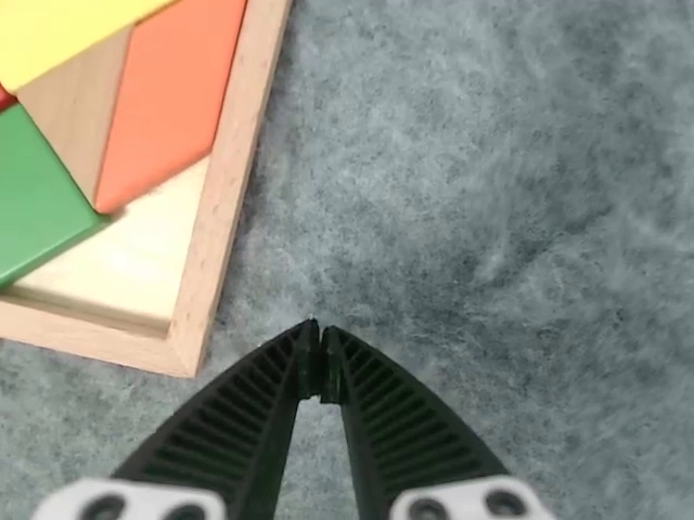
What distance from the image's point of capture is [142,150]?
126 millimetres

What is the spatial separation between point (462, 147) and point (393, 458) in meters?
0.092

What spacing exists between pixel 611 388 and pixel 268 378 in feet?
0.353

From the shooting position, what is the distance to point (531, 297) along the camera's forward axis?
14.6 cm

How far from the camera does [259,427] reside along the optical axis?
92mm

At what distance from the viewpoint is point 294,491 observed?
0.147 meters

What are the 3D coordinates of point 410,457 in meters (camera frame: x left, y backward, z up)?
(-0.009, -0.086, -0.034)

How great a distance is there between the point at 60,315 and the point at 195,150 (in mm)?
57

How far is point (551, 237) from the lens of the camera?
146mm

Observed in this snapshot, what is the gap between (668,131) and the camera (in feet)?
0.476

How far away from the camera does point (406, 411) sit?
0.319ft

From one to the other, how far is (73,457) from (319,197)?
10.3 centimetres

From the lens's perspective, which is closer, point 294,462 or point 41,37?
point 41,37

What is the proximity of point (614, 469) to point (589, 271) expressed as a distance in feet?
0.206

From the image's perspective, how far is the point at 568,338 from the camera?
0.148m

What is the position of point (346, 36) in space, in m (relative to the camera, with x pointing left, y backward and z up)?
(0.003, -0.138, 0.063)

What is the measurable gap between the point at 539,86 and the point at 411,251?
6.1 centimetres

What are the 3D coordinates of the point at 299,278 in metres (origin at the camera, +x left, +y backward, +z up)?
(0.017, -0.142, -0.005)

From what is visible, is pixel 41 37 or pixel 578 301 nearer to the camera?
pixel 41 37

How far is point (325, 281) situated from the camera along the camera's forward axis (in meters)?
0.143
